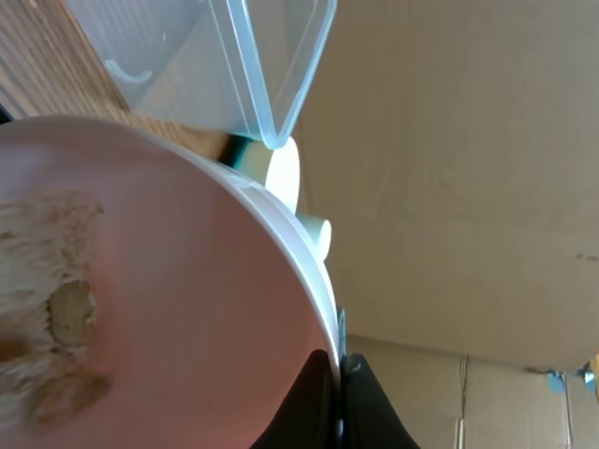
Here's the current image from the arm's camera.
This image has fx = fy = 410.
Query: Find the depth of pixel x=105, y=376. (Unit: cm) A rough figure will do. Answer in JSON.
Result: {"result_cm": 14}
Query: Camera-wise, pixel x=71, y=344 or pixel x=298, y=398, which is closer? Answer in JSON.
Result: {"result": "pixel x=298, y=398"}
Query: Quick check: how far is pixel x=71, y=344 from pixel x=298, y=398, in cm? A rough figure will do. Answer in JSON.
Result: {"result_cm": 10}
Query: which one closer to camera, pixel x=432, y=386 or pixel x=99, y=381? Answer in JSON.
Result: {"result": "pixel x=99, y=381"}
Query: distance camera pixel x=242, y=366
(Unit: cm) A rough figure will do. Answer in JSON.
Result: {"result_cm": 13}
